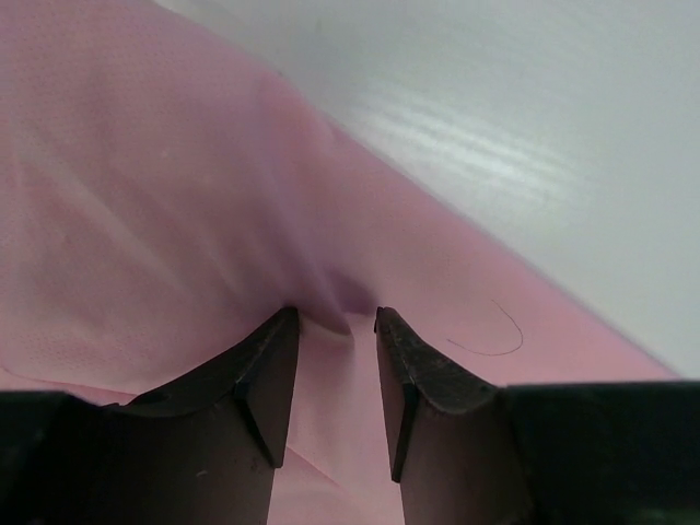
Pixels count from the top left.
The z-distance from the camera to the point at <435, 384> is 0.080 m.
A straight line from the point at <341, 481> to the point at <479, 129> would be 0.147 m long.
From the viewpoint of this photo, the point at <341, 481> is 0.178 m away.
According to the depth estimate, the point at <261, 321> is 0.144 m from the camera.
